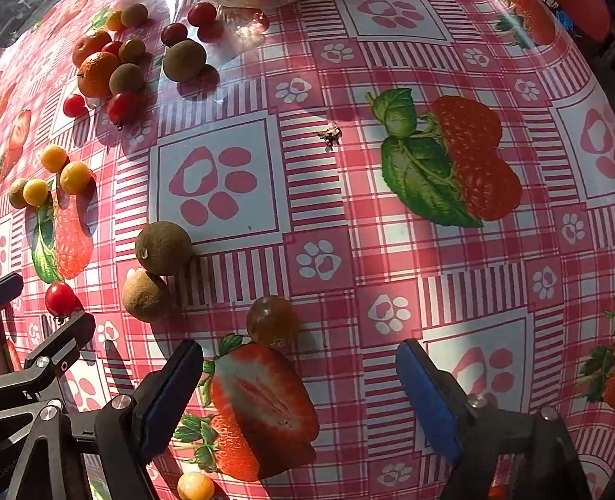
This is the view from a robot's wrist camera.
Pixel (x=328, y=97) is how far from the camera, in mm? 138 millimetres
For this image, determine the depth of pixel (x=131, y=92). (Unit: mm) 135 millimetres
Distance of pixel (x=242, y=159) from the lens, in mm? 137 millimetres
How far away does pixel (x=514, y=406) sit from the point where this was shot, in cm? 11.3 centimetres
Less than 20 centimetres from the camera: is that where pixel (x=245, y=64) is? yes
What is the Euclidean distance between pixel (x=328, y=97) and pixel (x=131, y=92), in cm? 12.2 centimetres
